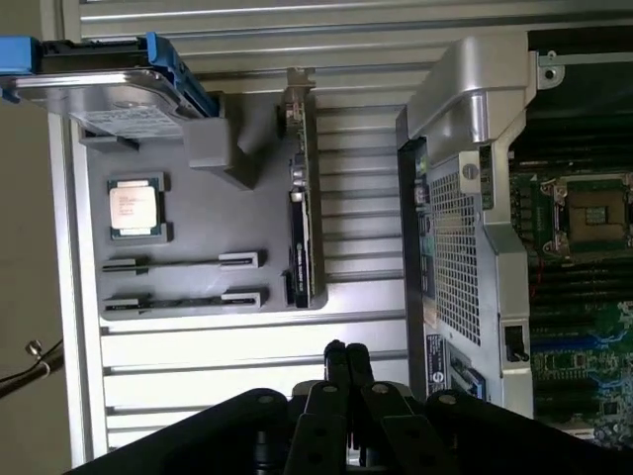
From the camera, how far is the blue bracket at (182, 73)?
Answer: 24.1 cm
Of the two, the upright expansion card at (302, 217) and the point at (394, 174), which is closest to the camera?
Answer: the upright expansion card at (302, 217)
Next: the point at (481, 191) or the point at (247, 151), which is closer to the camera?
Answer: the point at (481, 191)
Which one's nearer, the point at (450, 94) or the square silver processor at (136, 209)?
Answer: the point at (450, 94)
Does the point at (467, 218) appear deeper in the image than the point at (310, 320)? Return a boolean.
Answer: false
